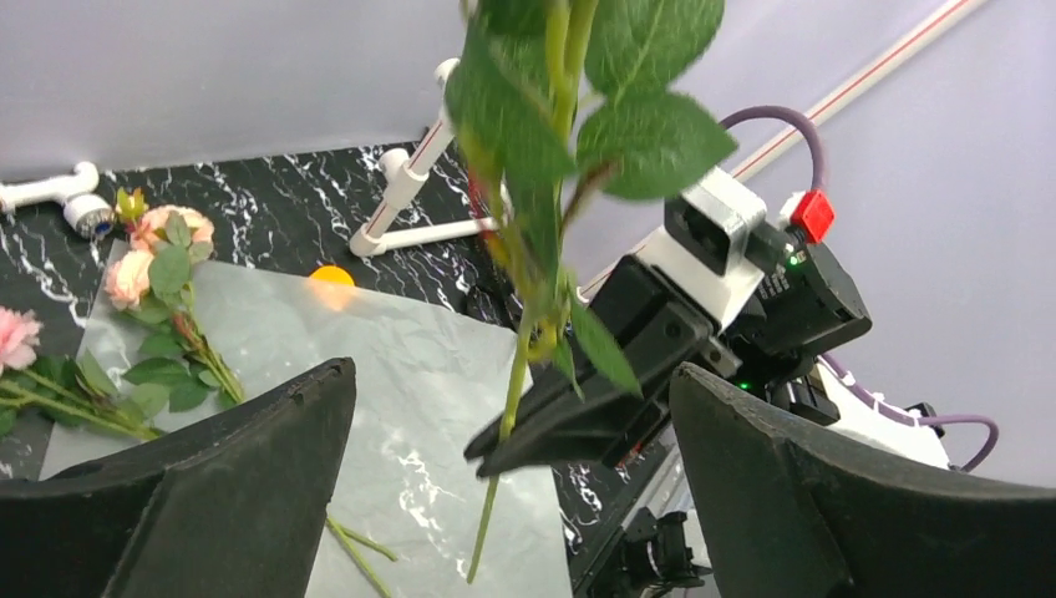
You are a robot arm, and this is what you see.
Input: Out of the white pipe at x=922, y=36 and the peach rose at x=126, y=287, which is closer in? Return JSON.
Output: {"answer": "peach rose"}
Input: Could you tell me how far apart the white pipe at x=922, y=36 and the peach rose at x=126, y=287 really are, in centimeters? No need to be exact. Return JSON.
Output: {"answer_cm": 90}
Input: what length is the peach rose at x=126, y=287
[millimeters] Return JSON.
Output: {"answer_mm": 58}
